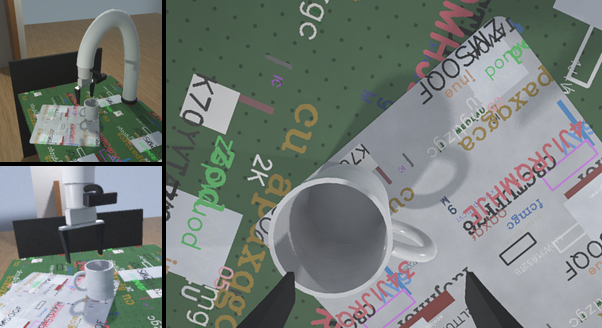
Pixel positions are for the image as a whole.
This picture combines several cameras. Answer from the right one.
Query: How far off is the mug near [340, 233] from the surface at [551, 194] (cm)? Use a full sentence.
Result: A straight line from the surface at [551, 194] to the mug near [340, 233] would be 19.2 cm long.
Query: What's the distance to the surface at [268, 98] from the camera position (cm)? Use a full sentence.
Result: The distance between the lens and the surface at [268, 98] is 23.4 cm.
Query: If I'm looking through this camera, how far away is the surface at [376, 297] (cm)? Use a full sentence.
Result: The z-distance from the camera to the surface at [376, 297] is 25.4 cm.
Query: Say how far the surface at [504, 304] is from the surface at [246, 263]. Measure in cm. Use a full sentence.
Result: Between the surface at [504, 304] and the surface at [246, 263], the distance is 24.1 cm.
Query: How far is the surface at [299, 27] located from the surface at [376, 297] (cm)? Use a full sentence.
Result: The 3D distance between the surface at [299, 27] and the surface at [376, 297] comes to 24.7 cm.
